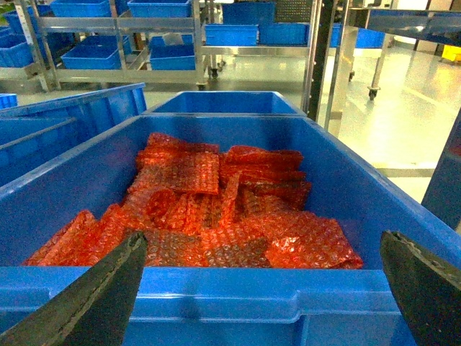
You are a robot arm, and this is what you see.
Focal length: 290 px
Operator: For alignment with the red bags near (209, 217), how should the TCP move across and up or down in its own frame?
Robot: Aligning the claw with the red bags near (209, 217) in gripper coordinates takes 1.8 inches left and 6.6 inches down.
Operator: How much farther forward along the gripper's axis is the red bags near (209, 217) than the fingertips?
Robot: The approach-axis offset between the TCP and the red bags near (209, 217) is 9.2 inches.
